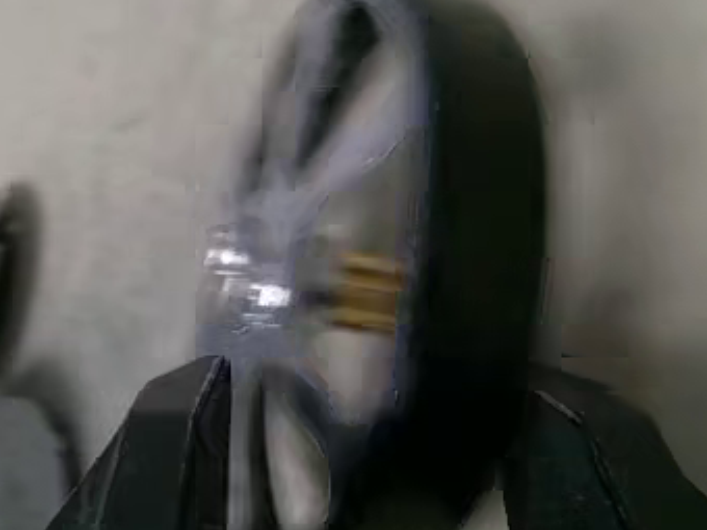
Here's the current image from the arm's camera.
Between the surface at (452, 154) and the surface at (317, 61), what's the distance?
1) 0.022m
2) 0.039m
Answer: 2)
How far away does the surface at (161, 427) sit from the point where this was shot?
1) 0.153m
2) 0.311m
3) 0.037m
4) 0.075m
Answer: 4)
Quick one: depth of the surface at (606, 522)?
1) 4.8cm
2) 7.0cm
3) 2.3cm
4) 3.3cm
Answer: 2)
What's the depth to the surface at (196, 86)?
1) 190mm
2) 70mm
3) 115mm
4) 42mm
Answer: 1)
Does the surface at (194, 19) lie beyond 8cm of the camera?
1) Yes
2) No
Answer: 1)
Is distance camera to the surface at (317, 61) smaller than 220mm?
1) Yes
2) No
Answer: 1)
